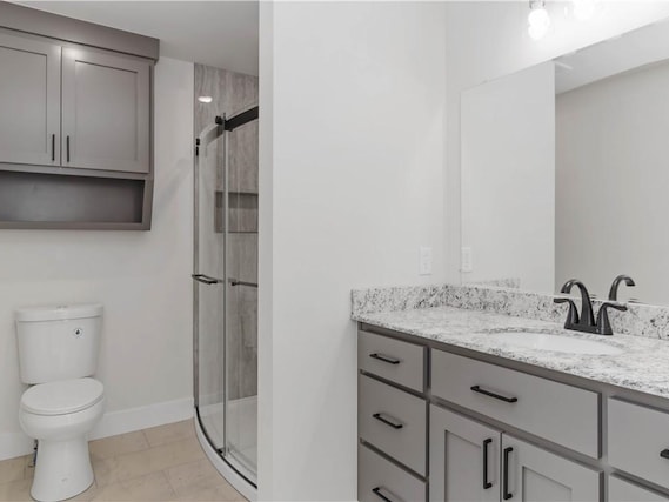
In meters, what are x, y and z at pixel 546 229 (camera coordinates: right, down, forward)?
(0.83, -0.08, 1.78)

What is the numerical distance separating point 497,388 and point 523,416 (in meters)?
0.10

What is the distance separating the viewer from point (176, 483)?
218 centimetres

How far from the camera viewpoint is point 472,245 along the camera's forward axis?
204 cm

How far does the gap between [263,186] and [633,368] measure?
1.27 m

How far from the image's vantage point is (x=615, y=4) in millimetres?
1533

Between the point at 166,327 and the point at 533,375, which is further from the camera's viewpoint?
the point at 166,327

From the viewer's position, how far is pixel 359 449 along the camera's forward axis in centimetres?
185

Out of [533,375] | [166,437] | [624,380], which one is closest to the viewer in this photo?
[624,380]

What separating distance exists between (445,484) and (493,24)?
1812 mm

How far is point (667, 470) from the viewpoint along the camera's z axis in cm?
95

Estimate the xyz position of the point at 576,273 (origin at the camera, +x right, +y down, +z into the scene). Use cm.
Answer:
(89, 8, 166)

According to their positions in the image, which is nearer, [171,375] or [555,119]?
[555,119]

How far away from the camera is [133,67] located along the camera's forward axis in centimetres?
255

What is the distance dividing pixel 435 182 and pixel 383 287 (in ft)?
1.87

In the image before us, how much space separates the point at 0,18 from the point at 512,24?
242 centimetres

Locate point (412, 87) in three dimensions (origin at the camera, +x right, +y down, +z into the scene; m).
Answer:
(0.35, -0.73, 2.02)

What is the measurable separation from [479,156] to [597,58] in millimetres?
569

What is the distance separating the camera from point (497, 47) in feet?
6.28

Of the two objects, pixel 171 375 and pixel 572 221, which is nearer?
pixel 572 221

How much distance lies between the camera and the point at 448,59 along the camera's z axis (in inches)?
83.5

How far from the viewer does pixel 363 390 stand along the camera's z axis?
5.96 ft

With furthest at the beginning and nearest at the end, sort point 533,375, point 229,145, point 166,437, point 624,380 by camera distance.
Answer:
point 166,437, point 229,145, point 533,375, point 624,380
